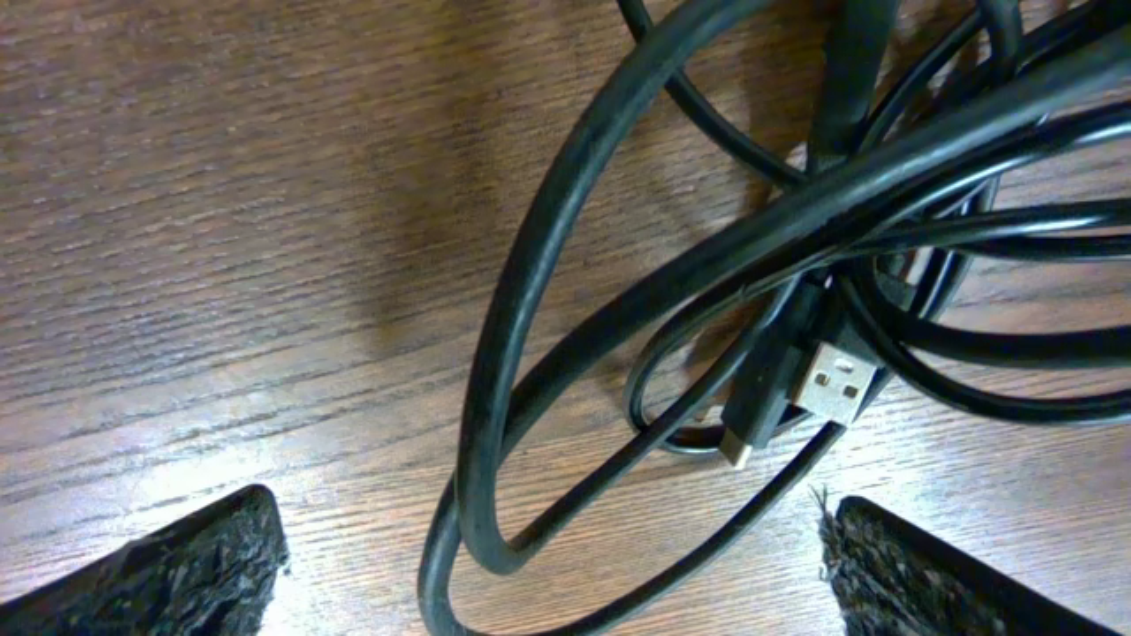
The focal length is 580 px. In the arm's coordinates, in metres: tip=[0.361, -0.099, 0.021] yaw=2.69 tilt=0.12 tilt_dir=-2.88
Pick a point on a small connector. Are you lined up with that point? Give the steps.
Small connector: at (831, 389)
Going straight down, the gripper lands at: (549, 423)
Offset right in the image ~ 0.055 m
Offset up in the image ~ 0.013 m
Image right, in the arm's axes = (cos(yaw), sin(yaw)) = (cos(2.69), sin(2.69)) = (-0.900, 0.436)
Image up, in the arm's axes = (-sin(yaw), cos(yaw)) = (-0.436, -0.900)
Move = offset right * image right + offset up * image up = 0.055 * (-0.900, 0.436) + 0.013 * (-0.436, -0.900) = (-0.055, 0.012) m
Goal = tip + move = (0.361, -0.099) + (-0.055, 0.012) = (0.306, -0.087) m
Distance to move = sqrt((-0.055)**2 + 0.012**2) = 0.056 m
Lined up (within 0.02 m)? 0.056 >= 0.02, so no
